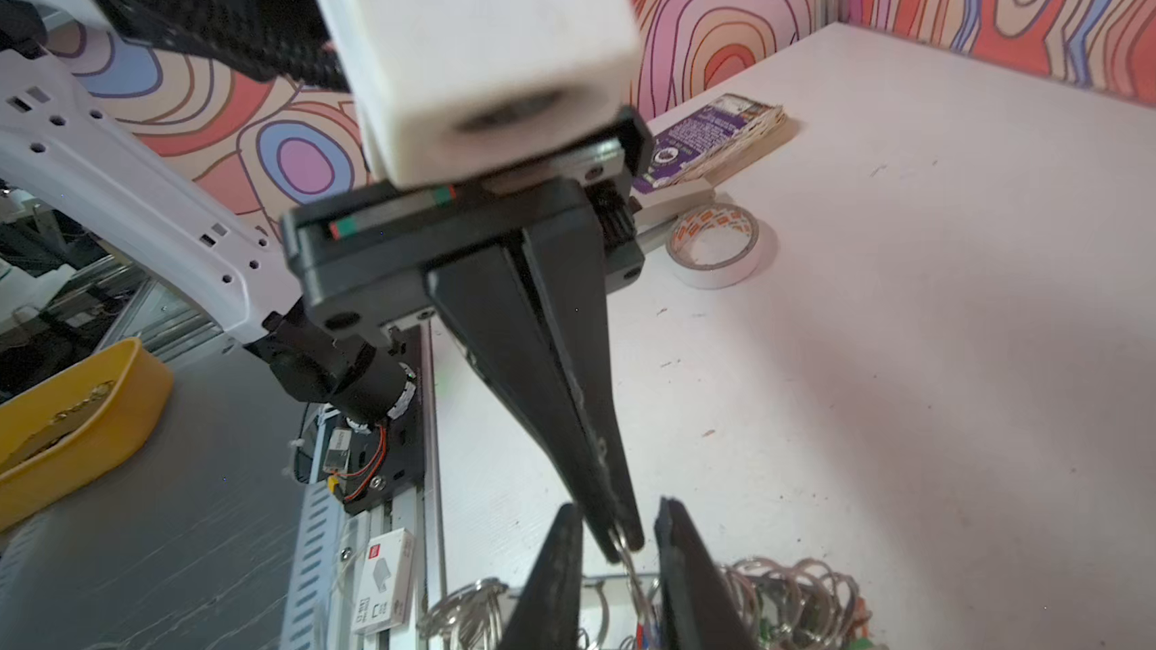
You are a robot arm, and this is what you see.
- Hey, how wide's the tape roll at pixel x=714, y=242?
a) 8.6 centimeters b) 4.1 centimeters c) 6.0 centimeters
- a
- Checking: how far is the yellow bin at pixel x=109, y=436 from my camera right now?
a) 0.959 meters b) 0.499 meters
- b
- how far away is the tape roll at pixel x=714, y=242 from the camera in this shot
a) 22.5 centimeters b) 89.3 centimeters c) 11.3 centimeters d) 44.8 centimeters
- d
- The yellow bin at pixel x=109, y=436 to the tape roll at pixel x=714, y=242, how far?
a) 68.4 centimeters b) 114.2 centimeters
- a
